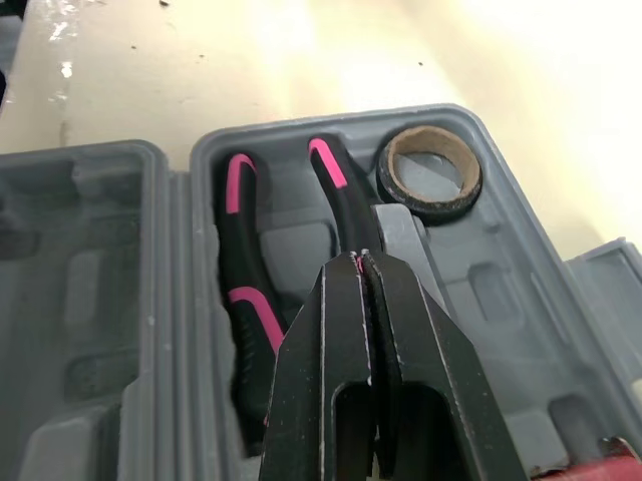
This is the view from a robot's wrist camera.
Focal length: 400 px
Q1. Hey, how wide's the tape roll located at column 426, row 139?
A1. approx. 4cm

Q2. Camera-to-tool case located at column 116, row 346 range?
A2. approx. 12cm

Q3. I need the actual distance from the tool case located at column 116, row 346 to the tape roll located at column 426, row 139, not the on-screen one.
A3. approx. 13cm

